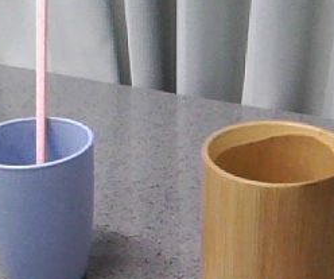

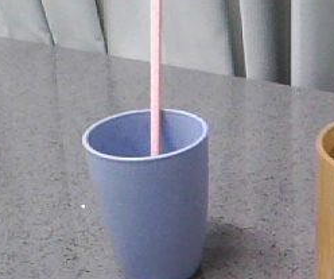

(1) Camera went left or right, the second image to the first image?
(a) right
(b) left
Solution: (a) right
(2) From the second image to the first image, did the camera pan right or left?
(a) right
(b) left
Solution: (a) right
